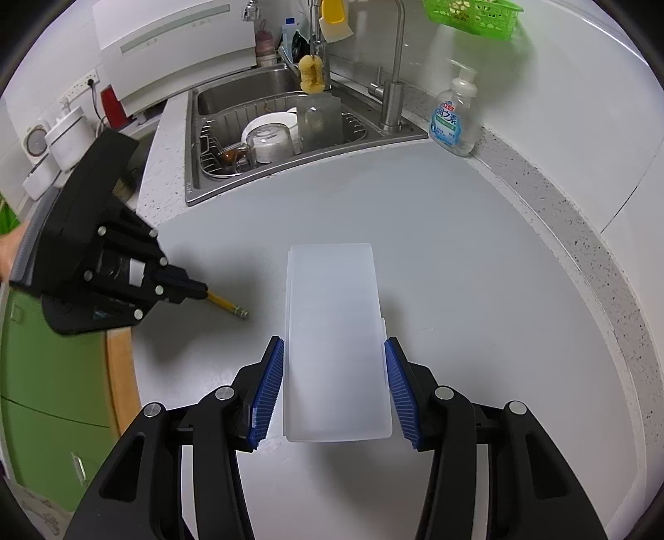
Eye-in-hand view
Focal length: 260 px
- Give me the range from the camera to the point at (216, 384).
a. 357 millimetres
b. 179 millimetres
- b. 179 millimetres
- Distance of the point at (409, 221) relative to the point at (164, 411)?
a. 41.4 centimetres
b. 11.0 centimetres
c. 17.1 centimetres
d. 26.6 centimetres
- d. 26.6 centimetres
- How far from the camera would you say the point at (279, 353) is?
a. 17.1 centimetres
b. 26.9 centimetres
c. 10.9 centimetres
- c. 10.9 centimetres
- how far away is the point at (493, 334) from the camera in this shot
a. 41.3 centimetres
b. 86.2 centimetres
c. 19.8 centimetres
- c. 19.8 centimetres
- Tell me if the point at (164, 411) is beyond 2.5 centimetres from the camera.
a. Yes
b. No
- a. Yes
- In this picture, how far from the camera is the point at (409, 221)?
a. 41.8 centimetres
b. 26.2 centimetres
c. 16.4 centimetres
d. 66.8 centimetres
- b. 26.2 centimetres
